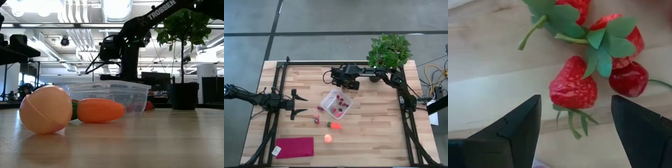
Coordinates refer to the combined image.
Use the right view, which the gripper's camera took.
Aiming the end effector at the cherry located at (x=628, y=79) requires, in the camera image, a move up.
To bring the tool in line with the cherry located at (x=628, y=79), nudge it right.
